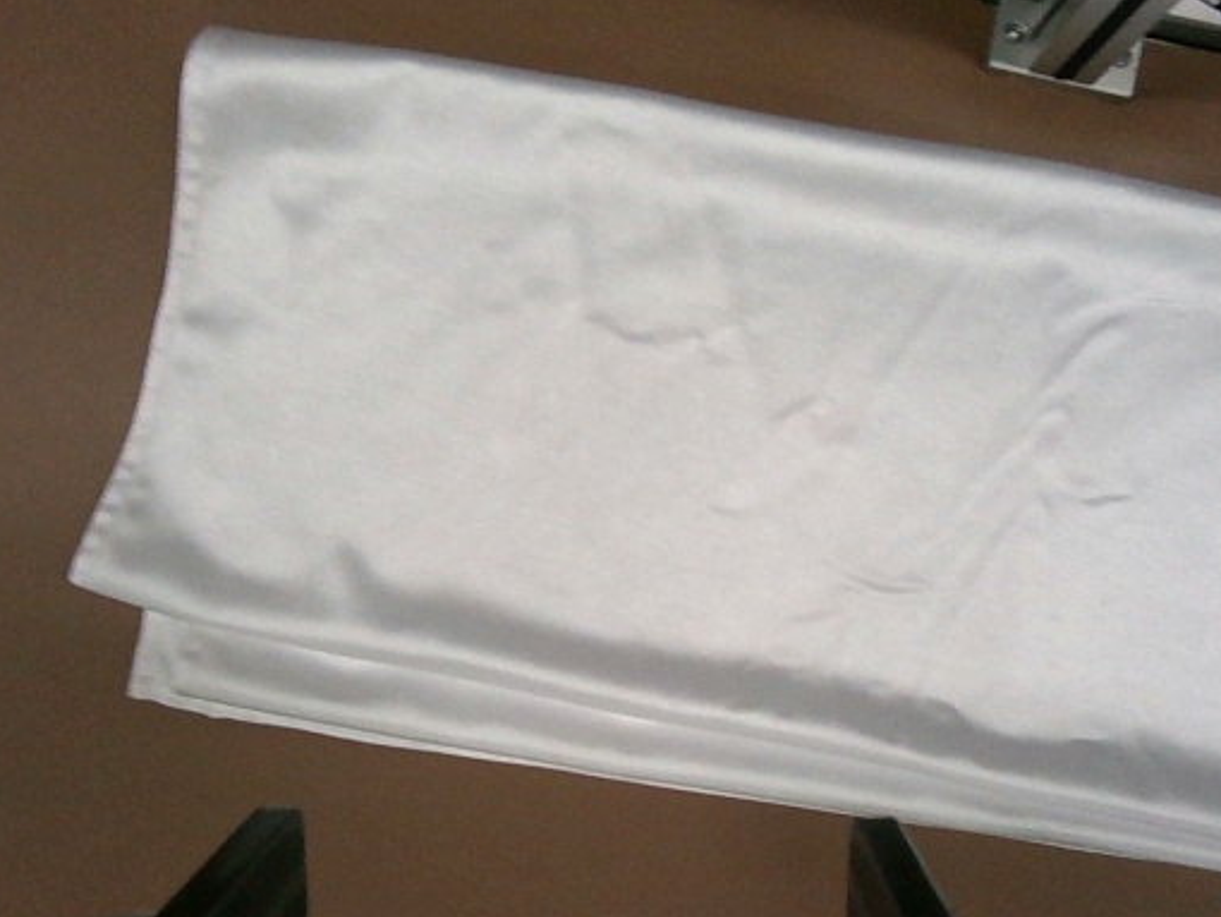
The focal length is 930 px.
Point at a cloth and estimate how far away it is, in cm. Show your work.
Position in the image: (594, 427)
Endpoints: (723, 792), (834, 131)
Size in the image = √((834 − 723)² + (792 − 131)²) = 670 px
Real size ≈ 35.2 cm
Depth = focal length × real size / size in the image = 930 × 35.2 / 670 = 48.9 cm
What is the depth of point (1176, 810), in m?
0.475
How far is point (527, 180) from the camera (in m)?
0.493
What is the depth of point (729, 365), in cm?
49.1
